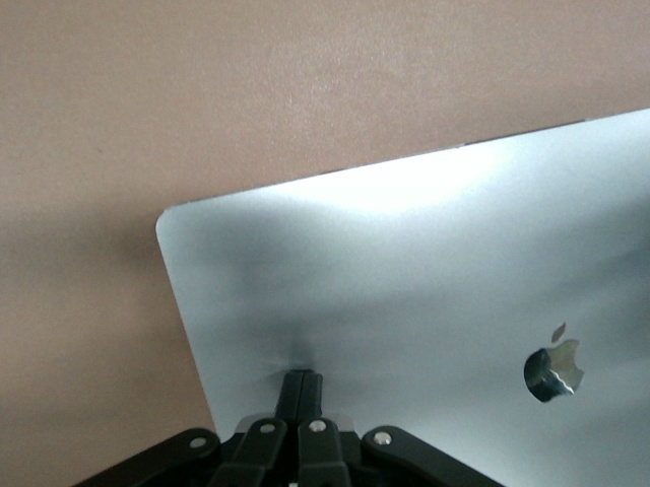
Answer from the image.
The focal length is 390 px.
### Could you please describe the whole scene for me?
A silver, metallic panel with a shiny logo lies at an angle on a plain tan surface. The black jaws of a gripper reach in from the bottom edge, and soft light reflects off the panel.

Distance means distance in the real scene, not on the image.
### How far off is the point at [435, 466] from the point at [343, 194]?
About 10 cm

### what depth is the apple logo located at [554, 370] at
About 19 cm

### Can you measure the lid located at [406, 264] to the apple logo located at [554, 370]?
About 9 cm

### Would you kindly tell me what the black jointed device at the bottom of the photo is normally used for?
Gripping and picking up objects.

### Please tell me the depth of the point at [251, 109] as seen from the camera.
About 15 cm

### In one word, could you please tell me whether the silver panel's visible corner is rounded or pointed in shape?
Rounded

